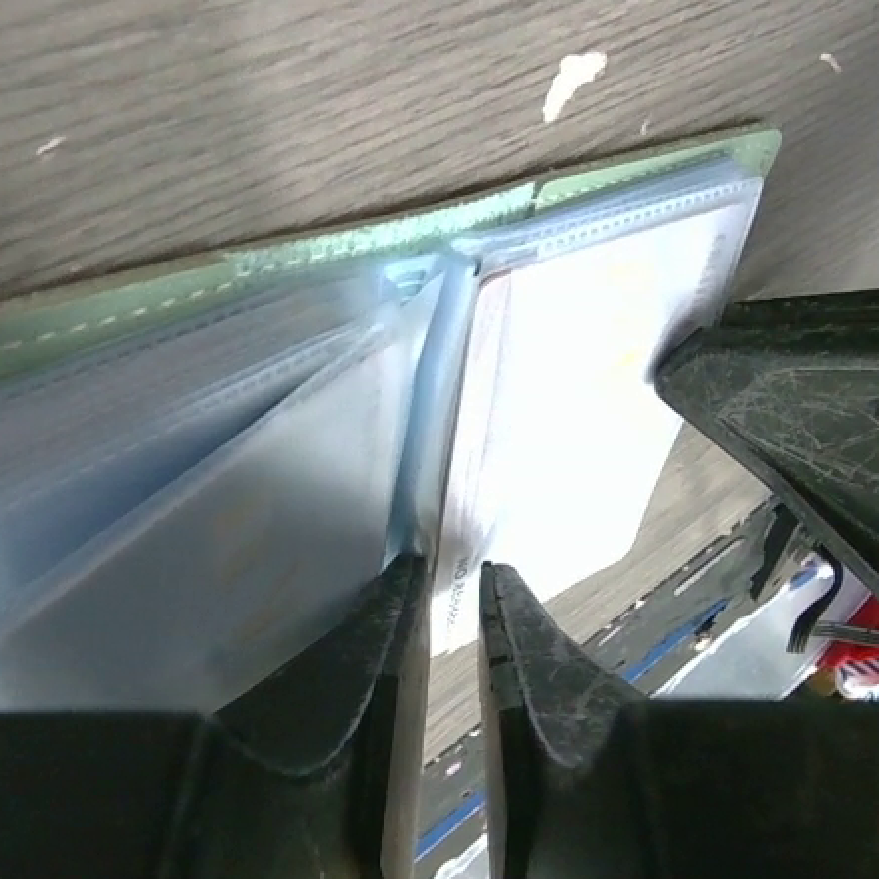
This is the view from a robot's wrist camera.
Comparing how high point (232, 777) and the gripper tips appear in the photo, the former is lower.
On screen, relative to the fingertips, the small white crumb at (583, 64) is higher.
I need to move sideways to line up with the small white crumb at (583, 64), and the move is 17 mm to the right.
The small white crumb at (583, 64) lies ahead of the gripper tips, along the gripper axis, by 23 mm.
